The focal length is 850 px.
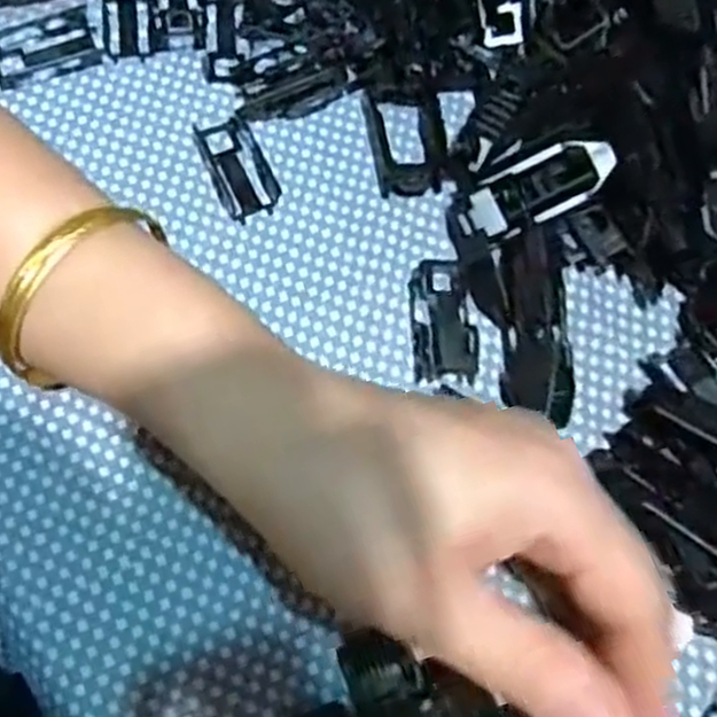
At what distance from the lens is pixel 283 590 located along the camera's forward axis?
0.249m

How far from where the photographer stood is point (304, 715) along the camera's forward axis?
0.785 ft

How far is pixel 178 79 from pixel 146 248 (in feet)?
0.381

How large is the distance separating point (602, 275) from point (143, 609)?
18.5 centimetres

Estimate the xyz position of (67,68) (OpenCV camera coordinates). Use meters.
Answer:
(-0.108, -0.107, 0.300)

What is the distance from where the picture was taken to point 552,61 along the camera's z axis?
30.7 cm

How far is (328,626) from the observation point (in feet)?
0.817

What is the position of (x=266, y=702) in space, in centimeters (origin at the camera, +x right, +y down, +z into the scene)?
(-2.7, 9.6, 23.9)

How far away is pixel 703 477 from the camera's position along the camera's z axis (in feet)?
0.915

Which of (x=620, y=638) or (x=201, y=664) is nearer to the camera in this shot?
(x=620, y=638)

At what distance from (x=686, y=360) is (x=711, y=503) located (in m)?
0.047

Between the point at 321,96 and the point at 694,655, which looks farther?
the point at 321,96

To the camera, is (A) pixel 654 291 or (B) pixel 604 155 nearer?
(B) pixel 604 155

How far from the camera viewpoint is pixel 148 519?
0.819 feet

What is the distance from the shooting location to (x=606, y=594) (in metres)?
0.197

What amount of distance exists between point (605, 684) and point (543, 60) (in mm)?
210

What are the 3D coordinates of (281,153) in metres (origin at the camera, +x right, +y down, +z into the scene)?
(-0.028, -0.074, 0.301)

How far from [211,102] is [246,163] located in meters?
0.028

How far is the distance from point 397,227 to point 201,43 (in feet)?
0.338

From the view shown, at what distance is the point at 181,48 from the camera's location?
0.309 meters

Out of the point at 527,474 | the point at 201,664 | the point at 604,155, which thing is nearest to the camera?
the point at 527,474

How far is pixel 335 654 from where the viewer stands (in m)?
0.246

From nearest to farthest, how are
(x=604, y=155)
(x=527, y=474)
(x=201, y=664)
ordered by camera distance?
(x=527, y=474) → (x=201, y=664) → (x=604, y=155)
